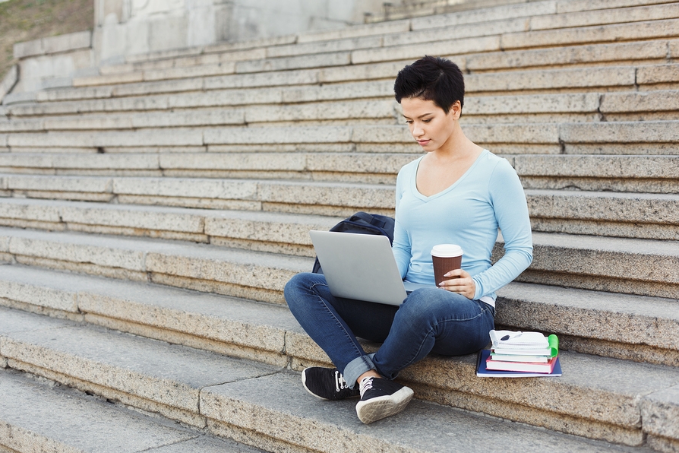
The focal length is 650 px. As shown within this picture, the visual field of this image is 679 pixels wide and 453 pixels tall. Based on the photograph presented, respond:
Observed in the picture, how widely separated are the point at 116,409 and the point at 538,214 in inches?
90.7

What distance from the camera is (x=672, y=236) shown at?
10.1 feet

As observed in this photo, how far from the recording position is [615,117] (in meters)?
4.13

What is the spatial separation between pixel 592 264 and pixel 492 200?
728 mm

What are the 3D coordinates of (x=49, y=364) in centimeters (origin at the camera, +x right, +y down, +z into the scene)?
(-151, 72, 341)

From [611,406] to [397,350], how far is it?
2.40ft

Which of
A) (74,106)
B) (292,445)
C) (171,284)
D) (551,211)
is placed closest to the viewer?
(292,445)

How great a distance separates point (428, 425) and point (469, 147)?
1085 mm

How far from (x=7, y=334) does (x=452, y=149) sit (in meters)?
2.70

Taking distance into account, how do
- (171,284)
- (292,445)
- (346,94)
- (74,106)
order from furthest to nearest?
1. (74,106)
2. (346,94)
3. (171,284)
4. (292,445)

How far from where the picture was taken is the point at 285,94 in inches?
232

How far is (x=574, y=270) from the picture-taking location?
2.96 meters

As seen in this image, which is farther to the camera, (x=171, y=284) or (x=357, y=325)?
(x=171, y=284)

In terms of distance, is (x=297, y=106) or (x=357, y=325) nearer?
(x=357, y=325)

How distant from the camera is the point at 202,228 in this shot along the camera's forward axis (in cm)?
436

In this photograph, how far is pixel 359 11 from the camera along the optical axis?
34.9ft

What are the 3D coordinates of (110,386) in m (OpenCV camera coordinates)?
(-1.10, 0.77, 3.15)

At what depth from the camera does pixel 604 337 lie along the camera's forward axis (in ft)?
8.36

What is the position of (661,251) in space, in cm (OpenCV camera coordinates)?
(140, 11, 283)

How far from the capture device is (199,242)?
4.45 m

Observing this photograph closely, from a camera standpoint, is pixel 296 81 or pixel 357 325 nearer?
pixel 357 325

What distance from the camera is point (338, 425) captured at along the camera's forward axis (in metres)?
2.38

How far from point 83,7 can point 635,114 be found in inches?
538
